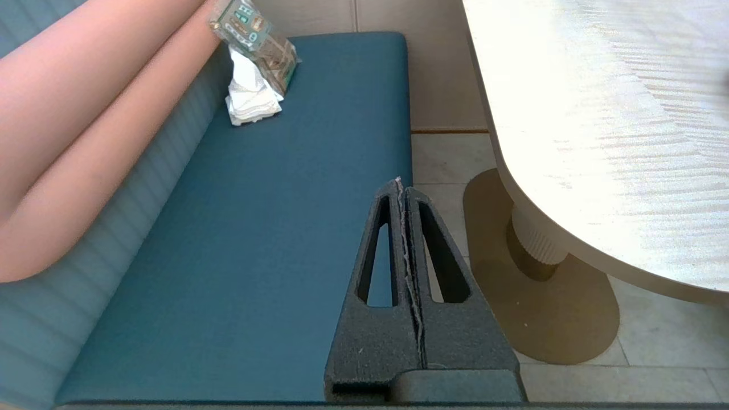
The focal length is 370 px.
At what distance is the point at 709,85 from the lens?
1.453 ft

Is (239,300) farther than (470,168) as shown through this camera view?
No

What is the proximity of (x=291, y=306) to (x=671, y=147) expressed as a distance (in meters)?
0.546

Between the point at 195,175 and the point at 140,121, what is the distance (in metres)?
0.211

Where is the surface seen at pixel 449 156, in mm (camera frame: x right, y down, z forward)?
(381, -232, 1696)

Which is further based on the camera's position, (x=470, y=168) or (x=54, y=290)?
(x=470, y=168)

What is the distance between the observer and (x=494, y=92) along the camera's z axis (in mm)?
461

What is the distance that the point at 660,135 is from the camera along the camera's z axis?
38.9 centimetres

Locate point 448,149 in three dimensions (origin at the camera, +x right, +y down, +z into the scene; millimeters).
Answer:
(385, -267, 1727)

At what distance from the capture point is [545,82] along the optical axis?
18.52 inches

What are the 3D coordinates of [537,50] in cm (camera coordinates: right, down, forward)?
(24.5, -22.3, 52.8)

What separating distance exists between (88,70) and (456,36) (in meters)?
1.220

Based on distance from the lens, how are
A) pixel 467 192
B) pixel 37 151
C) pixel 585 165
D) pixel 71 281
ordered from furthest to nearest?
pixel 467 192
pixel 71 281
pixel 37 151
pixel 585 165

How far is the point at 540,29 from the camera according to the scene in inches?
22.70

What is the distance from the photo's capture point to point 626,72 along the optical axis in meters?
0.476

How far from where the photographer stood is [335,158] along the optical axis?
0.877 metres

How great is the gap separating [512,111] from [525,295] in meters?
0.893

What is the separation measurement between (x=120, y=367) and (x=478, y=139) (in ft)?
5.232

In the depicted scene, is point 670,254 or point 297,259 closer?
point 670,254

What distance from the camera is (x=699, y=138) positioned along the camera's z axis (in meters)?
0.383

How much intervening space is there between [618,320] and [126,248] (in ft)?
4.263

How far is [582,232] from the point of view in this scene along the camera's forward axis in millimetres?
311

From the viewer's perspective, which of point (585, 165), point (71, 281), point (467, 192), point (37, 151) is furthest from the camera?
point (467, 192)
